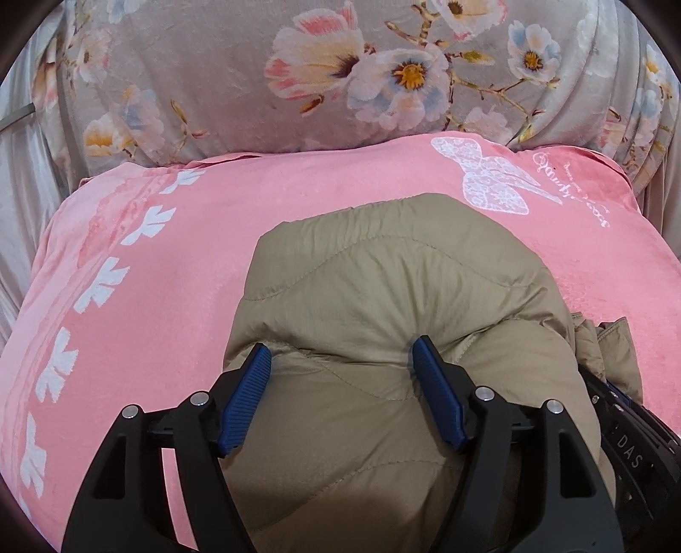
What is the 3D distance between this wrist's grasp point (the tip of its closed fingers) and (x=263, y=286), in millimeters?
50

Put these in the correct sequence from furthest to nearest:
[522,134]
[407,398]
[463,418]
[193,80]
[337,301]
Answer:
[522,134]
[193,80]
[337,301]
[407,398]
[463,418]

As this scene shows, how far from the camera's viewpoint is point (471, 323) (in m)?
0.111

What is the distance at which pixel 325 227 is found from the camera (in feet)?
0.464

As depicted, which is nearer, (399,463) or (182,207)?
(399,463)

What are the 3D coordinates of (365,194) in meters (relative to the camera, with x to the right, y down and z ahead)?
(0.034, -0.109, 0.341)

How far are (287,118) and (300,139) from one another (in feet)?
0.206

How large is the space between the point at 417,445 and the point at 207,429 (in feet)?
0.231

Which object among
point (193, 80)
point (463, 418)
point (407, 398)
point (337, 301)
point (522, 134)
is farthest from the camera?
point (522, 134)

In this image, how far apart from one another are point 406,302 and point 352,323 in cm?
2.7

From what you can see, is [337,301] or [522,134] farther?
[522,134]

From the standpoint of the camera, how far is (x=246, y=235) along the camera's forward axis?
31.7cm

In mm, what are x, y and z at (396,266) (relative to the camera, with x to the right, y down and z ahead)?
(26, -4, 123)

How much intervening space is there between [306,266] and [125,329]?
246 mm

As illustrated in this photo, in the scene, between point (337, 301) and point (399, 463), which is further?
point (337, 301)

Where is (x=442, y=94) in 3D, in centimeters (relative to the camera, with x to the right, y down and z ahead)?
(21.3, -38.1, 42.3)

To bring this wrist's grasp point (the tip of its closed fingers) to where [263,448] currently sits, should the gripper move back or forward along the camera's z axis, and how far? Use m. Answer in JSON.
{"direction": "back", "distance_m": 0.048}

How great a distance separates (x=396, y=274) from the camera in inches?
4.80

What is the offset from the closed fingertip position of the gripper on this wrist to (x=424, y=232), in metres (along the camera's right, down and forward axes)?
(0.044, -0.057, 0.001)

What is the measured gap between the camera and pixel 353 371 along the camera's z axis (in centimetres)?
11.1

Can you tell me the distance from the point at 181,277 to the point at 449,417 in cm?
30.8

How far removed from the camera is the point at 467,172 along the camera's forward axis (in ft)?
1.281

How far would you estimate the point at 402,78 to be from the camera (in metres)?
0.385

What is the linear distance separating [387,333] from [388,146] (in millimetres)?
481

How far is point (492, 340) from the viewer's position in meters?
0.105

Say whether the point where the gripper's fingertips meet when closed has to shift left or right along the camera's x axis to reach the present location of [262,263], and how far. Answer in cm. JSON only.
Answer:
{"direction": "left", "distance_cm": 4.3}

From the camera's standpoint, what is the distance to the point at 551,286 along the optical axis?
0.116 meters
